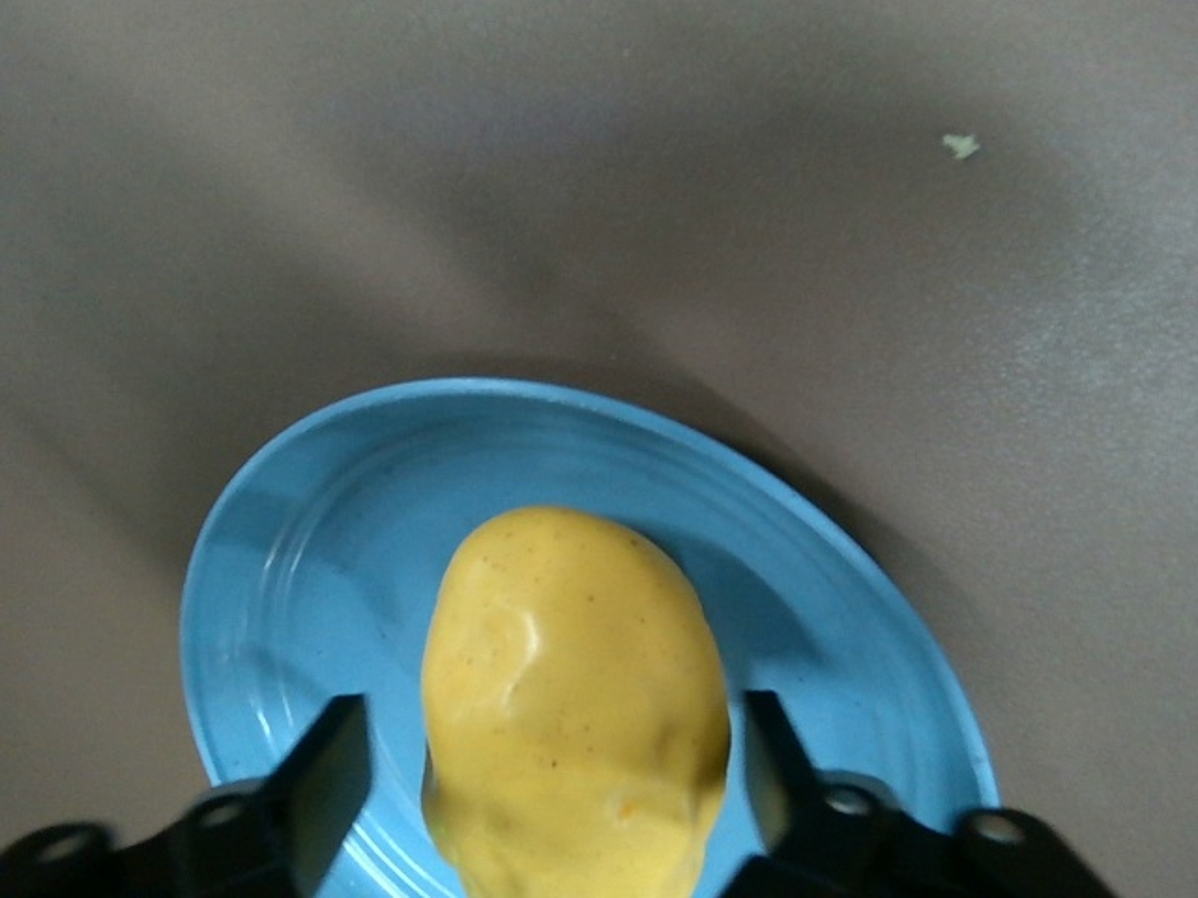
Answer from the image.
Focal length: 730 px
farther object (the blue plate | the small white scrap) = the blue plate
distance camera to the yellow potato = 4.8 inches
